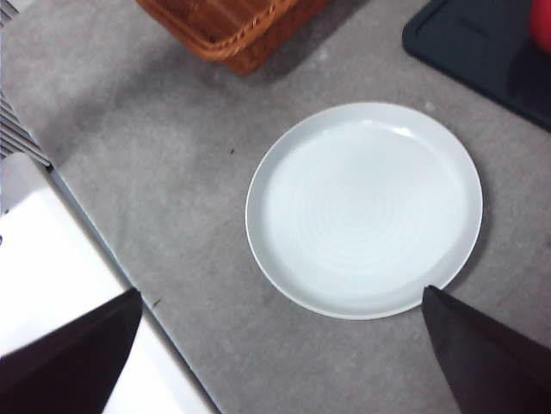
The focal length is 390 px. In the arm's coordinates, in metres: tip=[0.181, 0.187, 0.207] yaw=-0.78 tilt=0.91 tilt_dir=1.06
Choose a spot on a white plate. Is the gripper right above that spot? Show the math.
White plate: at (362, 208)
Where the gripper would land: (364, 366)
Error right in the picture ≈ 0.011 m
Error up in the picture ≈ 0.119 m
Picture right, in the arm's axes = (cos(yaw), sin(yaw)) = (cos(-0.78), sin(-0.78)) = (0.711, -0.703)
Picture up, in the arm's axes = (-sin(yaw), cos(yaw)) = (0.703, 0.711)
Move = error right × picture right + error up × picture up = 0.011 × (0.711, -0.703) + 0.119 × (0.703, 0.711) = (0.091, 0.077) m
Target = tip + move = (0.181, 0.187) + (0.091, 0.077) = (0.272, 0.264) m
Length of the move = √(0.091² + 0.077²) = 0.119 m
Lined up (within 0.02 m)? 0.119 ≥ 0.02, so no
